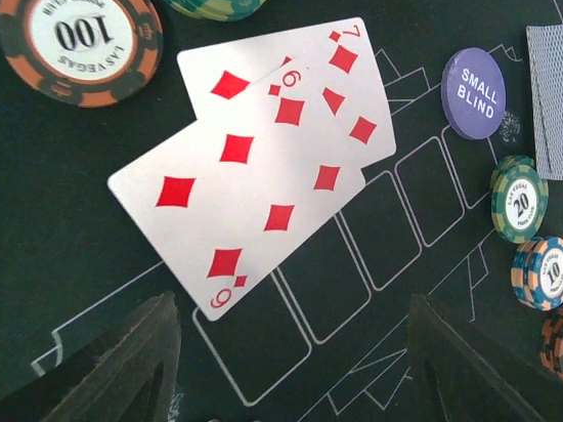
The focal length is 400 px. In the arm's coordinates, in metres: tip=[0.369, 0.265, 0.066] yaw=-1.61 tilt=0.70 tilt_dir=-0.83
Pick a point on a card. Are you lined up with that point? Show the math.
Card: pixel (228, 196)
Where the gripper would land if lowered straight down: (217, 275)
Gap right in the image ~ 0.004 m
Gap up in the image ~ 0.027 m
Image right, in the arm's axes = (cos(yaw), sin(yaw)) = (cos(-1.61), sin(-1.61)) = (-0.039, -0.999)
Image up, in the arm's axes = (-sin(yaw), cos(yaw)) = (0.999, -0.039)
Move = gap right * image right + gap up * image up = 0.004 * (-0.039, -0.999) + 0.027 * (0.999, -0.039) = (0.027, -0.005) m
New position = tip + move = (0.369, 0.265) + (0.027, -0.005) = (0.396, 0.260) m
Length of the move = sqrt(0.027**2 + (-0.005)**2) = 0.027 m
Lined up (within 0.02 m)? 0.027 >= 0.02, so no
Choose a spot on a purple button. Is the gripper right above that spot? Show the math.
Purple button: pixel (474, 96)
Where the gripper would land if lowered straight down: (217, 275)
Gap right in the image ~ 0.135 m
Gap up in the image ~ 0.075 m
Image right, in the arm's axes = (cos(yaw), sin(yaw)) = (cos(-1.61), sin(-1.61)) = (-0.039, -0.999)
Image up, in the arm's axes = (-sin(yaw), cos(yaw)) = (0.999, -0.039)
Move = gap right * image right + gap up * image up = 0.135 * (-0.039, -0.999) + 0.075 * (0.999, -0.039) = (0.070, -0.138) m
New position = tip + move = (0.369, 0.265) + (0.070, -0.138) = (0.439, 0.127) m
Length of the move = sqrt(0.070**2 + (-0.138)**2) = 0.155 m
Lined up (within 0.02 m)? 0.155 >= 0.02, so no
